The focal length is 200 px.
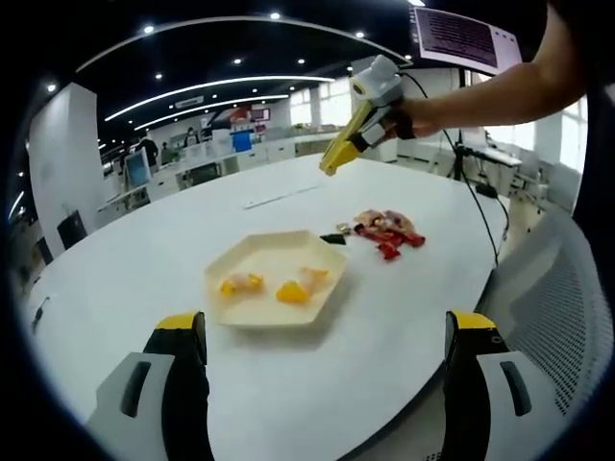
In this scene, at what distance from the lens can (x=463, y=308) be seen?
0.212 metres

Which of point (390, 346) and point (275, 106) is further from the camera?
point (275, 106)

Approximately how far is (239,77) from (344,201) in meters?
5.588

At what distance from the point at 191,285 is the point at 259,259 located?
0.447 ft

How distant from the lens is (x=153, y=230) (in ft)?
1.634

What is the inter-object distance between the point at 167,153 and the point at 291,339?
20.101ft

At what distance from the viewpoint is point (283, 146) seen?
2.560 meters

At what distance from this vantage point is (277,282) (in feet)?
0.950

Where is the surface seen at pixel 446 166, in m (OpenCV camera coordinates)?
(1.787, -0.885, 2.423)

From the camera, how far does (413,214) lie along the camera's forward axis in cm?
46.6

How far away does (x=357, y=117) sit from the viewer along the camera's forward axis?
0.288 meters

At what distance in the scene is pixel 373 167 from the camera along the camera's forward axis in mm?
922

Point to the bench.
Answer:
(143, 259)

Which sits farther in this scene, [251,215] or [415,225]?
[251,215]

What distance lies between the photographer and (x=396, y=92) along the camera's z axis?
25.0cm

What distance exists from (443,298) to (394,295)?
0.243ft

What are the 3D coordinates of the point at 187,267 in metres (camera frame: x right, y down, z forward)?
(-0.267, 0.078, 0.336)

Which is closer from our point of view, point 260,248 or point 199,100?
point 260,248
